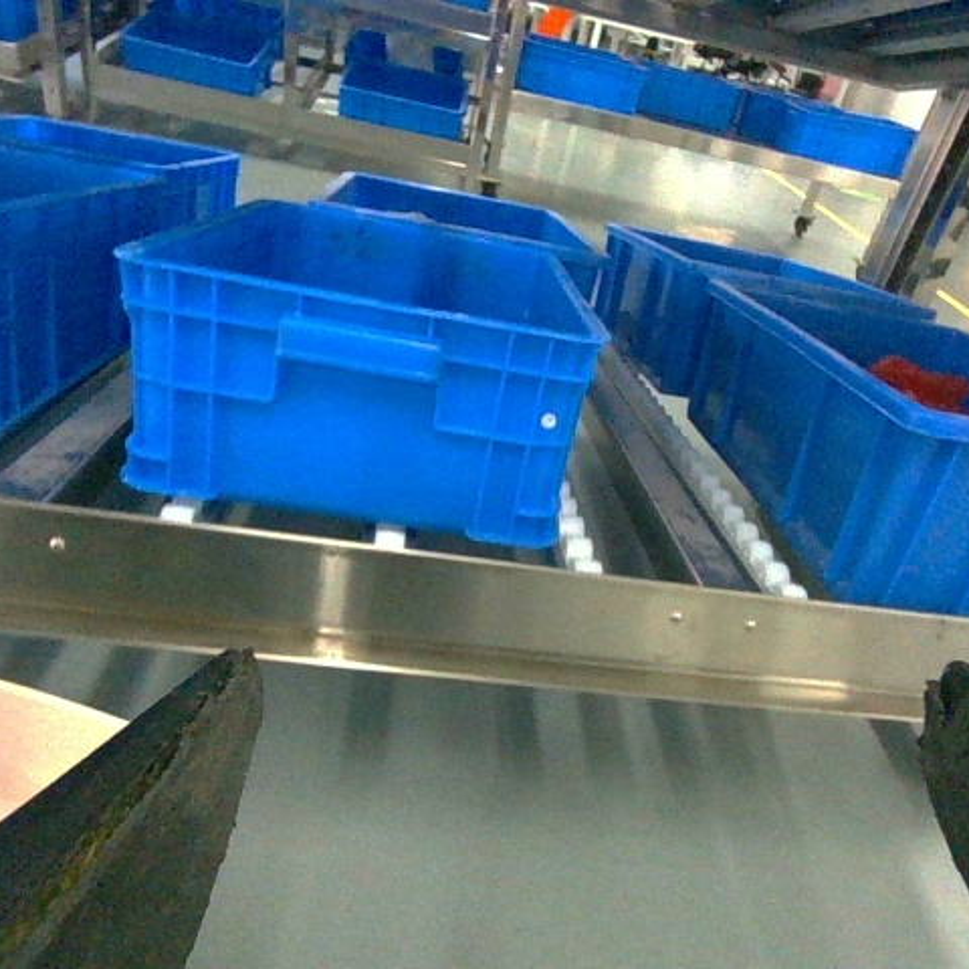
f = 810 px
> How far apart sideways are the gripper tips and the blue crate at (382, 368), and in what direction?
3.9 in to the left
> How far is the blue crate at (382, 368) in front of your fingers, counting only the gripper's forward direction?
16.2 in
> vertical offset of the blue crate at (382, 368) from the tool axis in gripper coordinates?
4.5 in down
